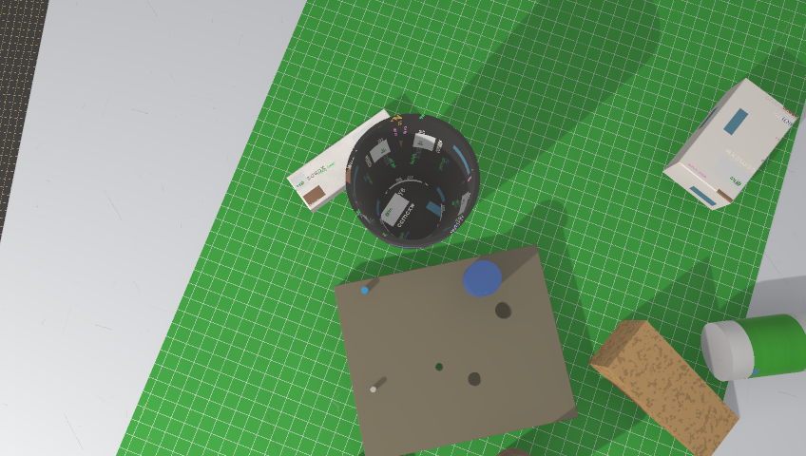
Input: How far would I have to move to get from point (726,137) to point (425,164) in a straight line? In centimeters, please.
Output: About 23.4 cm
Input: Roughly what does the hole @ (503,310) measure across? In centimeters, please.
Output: About 1.3 cm
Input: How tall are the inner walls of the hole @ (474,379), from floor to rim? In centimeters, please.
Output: About 0.7 cm
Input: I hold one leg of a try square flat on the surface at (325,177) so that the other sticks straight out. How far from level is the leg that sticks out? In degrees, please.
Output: About 90 degrees
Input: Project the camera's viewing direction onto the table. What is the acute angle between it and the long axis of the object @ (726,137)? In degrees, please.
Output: About 42 degrees
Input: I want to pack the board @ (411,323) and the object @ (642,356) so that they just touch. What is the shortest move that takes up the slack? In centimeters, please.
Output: About 2.1 cm
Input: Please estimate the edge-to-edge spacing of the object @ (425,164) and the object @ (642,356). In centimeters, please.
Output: About 14.5 cm
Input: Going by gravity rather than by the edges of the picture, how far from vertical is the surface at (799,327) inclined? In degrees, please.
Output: About 56 degrees
